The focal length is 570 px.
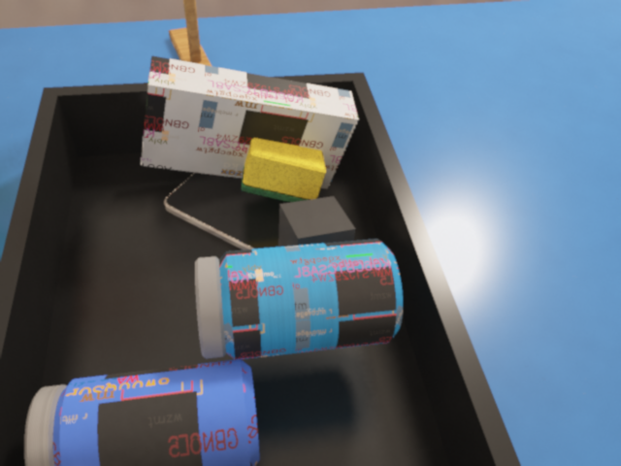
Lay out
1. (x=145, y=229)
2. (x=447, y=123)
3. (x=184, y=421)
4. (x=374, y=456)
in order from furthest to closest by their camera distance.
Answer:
(x=447, y=123)
(x=145, y=229)
(x=374, y=456)
(x=184, y=421)

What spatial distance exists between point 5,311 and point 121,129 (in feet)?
0.79

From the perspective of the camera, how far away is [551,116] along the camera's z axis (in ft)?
2.16

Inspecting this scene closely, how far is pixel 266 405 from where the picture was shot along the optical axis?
1.322 feet

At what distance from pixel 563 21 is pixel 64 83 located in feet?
2.21

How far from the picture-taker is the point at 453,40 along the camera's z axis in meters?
0.76

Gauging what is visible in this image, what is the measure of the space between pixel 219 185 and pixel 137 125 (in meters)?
0.10

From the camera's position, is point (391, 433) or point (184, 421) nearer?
point (184, 421)

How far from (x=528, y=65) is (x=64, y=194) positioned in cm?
57.3

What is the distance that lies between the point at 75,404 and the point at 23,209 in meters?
0.17

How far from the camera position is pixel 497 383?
1.399ft

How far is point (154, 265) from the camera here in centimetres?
48.0

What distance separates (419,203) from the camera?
21.68 inches

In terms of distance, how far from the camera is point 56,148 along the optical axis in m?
0.49

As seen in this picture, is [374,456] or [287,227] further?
[287,227]

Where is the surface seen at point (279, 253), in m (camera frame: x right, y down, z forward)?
(-0.019, 0.013, 0.360)

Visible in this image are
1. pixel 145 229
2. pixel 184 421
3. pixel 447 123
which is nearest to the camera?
pixel 184 421

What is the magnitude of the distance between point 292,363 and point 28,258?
20.3 cm

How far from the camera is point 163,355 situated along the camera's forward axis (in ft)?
1.39

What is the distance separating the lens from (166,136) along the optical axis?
481 millimetres

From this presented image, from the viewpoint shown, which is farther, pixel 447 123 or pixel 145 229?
pixel 447 123

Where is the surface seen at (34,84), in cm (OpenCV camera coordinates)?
(-31.3, -16.8, 64.7)

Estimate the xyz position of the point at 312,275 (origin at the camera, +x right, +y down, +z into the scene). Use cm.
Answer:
(0.1, 2.6, 34.8)
